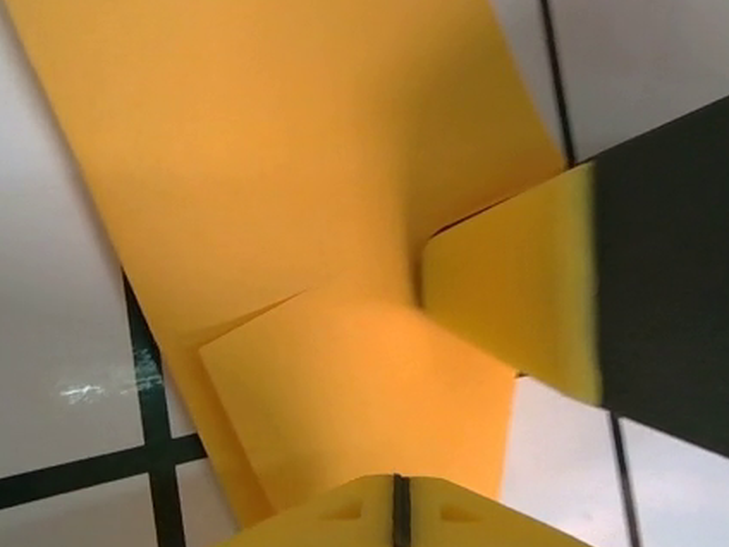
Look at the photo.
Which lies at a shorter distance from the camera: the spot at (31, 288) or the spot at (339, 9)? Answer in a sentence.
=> Between the spot at (31, 288) and the spot at (339, 9), the one closer to the camera is the spot at (31, 288).
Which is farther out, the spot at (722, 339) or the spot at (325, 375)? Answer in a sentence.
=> Of the spot at (722, 339) and the spot at (325, 375), the camera is farther from the spot at (325, 375).
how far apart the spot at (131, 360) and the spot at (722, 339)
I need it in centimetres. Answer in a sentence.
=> A string stretched from the spot at (131, 360) to the spot at (722, 339) would measure 8 cm.
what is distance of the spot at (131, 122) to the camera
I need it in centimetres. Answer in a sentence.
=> Looking through the camera, the spot at (131, 122) is about 11 cm away.
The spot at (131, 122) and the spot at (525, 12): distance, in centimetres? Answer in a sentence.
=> The estimated distance from the spot at (525, 12) to the spot at (131, 122) is 9 cm.
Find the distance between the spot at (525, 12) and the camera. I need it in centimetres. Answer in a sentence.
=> Measured from the camera, the spot at (525, 12) is 15 cm away.
